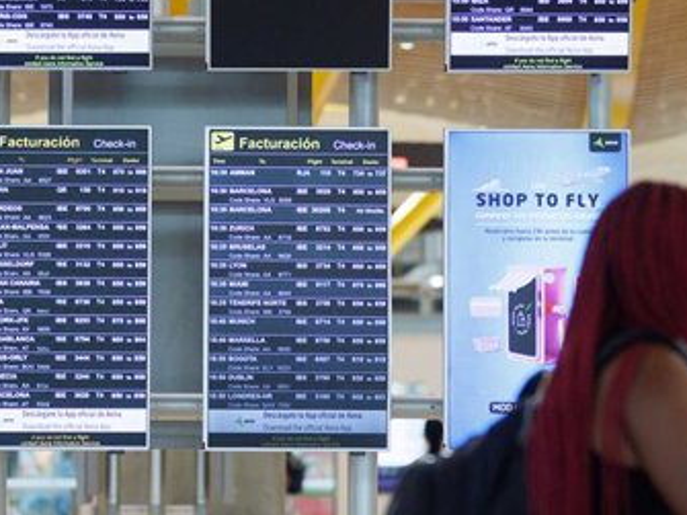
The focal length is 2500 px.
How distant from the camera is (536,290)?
6724mm

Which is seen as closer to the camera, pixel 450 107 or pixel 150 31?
pixel 150 31

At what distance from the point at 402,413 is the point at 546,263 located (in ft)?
1.95

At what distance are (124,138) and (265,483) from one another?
661 cm

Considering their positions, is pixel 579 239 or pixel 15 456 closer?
pixel 579 239

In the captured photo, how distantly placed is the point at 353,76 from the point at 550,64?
565 millimetres

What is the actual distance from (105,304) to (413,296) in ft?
125

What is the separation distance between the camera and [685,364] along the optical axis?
3.51 m

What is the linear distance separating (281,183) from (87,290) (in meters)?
0.60

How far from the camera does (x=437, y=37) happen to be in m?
6.93

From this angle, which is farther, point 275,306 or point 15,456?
point 15,456

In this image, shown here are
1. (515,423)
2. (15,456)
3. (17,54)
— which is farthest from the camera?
(15,456)

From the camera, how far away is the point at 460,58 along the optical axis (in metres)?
6.65

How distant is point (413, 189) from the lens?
7014mm

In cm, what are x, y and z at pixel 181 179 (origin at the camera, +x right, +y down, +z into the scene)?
(-44, -21, 684)

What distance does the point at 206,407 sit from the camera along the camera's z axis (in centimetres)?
665

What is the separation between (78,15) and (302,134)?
2.22 feet

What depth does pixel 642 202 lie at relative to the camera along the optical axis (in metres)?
3.60

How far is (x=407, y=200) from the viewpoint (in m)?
33.1

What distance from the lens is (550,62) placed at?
262 inches

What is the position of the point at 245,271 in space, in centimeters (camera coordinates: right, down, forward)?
(-27, 4, 673)

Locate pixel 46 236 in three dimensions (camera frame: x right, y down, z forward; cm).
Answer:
(-80, -5, 668)

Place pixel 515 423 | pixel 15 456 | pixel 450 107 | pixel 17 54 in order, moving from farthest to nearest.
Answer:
pixel 15 456 → pixel 450 107 → pixel 17 54 → pixel 515 423
